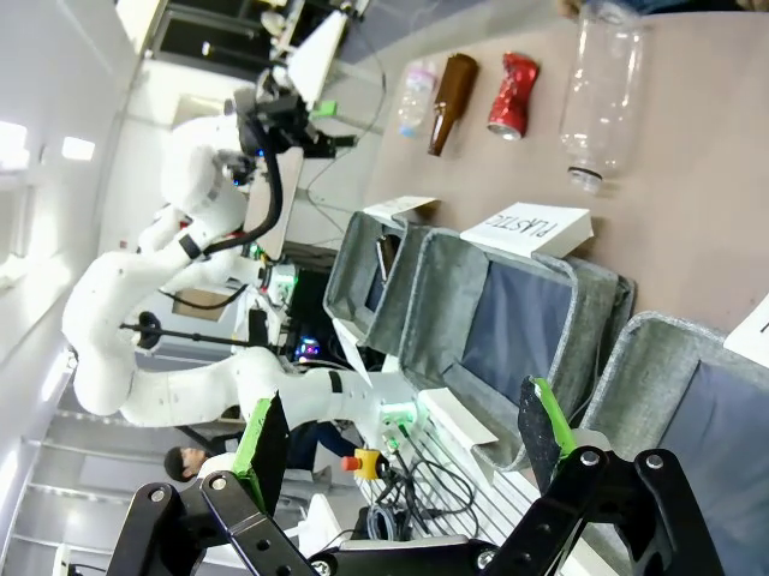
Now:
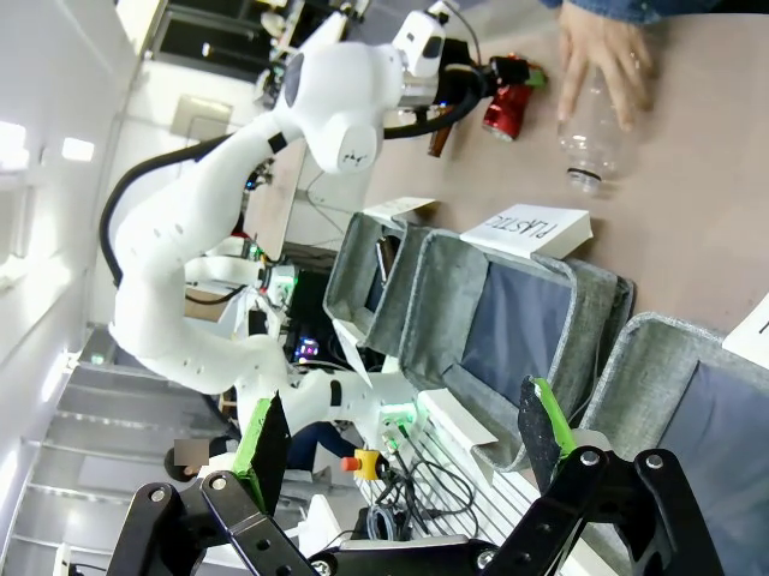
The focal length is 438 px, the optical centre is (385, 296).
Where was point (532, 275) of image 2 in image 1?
[533, 274]
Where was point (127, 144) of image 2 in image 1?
[128, 143]
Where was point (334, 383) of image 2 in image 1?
[335, 382]
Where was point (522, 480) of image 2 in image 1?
[522, 480]
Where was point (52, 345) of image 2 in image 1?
[52, 344]
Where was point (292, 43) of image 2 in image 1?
[292, 42]
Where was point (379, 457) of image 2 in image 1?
[379, 457]
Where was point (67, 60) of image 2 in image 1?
[68, 60]
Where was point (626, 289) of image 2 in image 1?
[627, 288]
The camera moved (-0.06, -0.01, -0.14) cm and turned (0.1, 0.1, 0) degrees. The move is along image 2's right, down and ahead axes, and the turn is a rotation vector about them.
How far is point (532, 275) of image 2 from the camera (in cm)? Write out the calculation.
Match in image 1: (533, 274)
Lens distortion: small
With the camera's turn undone = (533, 274) rotated by (-0.1, -0.1, 0) degrees = (532, 275)
Shift in x = 532 - 532 = 0 px, too small to triangulate
Depth ≈ 54.3 cm
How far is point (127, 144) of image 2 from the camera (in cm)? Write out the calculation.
Match in image 1: (128, 143)
Lens distortion: too large to triangulate
Depth ≈ 458.0 cm
